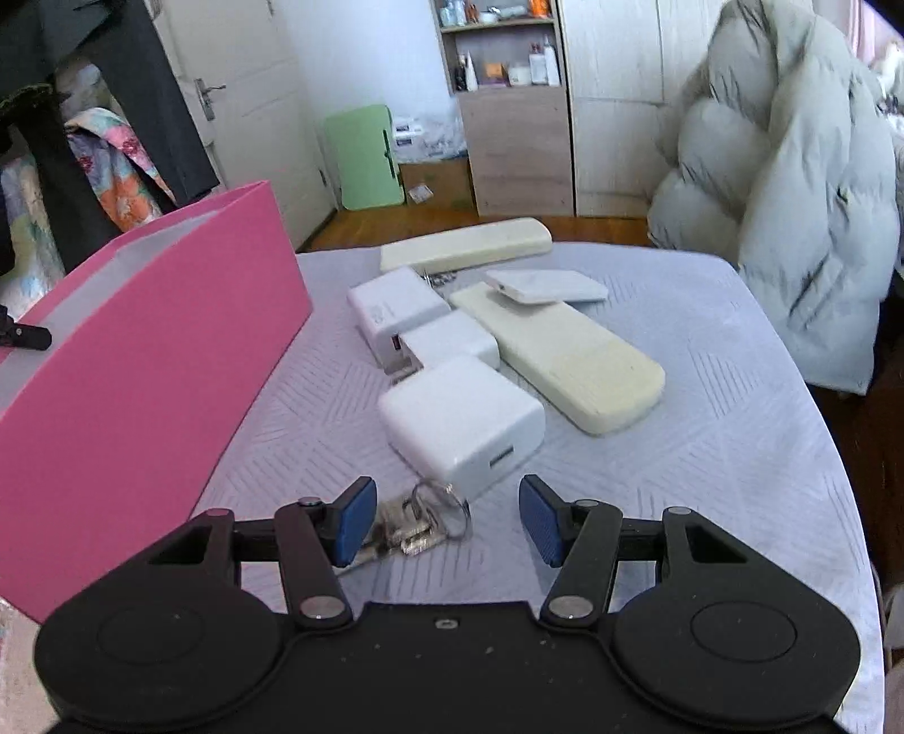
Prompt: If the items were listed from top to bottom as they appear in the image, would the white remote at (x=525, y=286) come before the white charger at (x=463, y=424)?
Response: yes

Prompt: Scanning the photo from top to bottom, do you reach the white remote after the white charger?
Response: no

